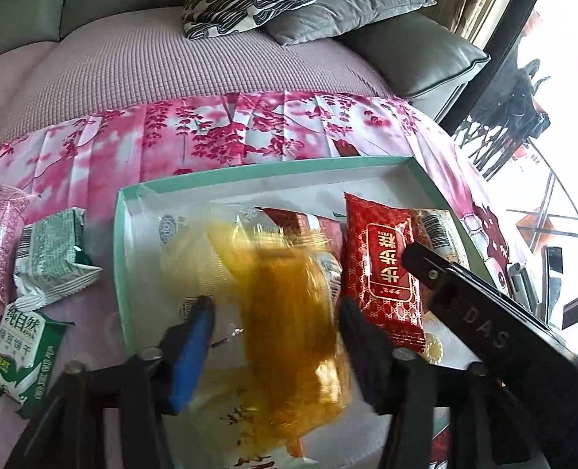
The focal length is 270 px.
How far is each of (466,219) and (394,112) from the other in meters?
0.20

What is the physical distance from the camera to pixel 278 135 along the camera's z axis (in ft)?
0.90

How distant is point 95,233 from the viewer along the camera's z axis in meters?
0.17

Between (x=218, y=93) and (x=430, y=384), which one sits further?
(x=218, y=93)

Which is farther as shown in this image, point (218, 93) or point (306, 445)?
point (218, 93)

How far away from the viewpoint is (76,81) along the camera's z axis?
25.1cm

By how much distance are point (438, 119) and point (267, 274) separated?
73.4 cm

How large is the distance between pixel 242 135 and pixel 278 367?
0.22 metres

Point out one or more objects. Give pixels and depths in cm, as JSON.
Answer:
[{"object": "blurred yellow-orange packet", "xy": [293, 327], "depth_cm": 10.7}]

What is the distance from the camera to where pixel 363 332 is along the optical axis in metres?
0.09

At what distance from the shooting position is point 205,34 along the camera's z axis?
1.127 ft

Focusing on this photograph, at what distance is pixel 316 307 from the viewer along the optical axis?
109mm

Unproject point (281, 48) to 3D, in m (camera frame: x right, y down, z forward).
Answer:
(-0.009, -0.319, 0.388)

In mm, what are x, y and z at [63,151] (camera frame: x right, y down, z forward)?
(-226, -85, 194)

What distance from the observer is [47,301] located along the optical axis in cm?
12.0

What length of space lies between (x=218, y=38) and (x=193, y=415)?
492 mm

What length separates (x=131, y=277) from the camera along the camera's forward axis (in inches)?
6.14

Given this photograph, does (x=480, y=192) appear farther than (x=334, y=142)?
Yes
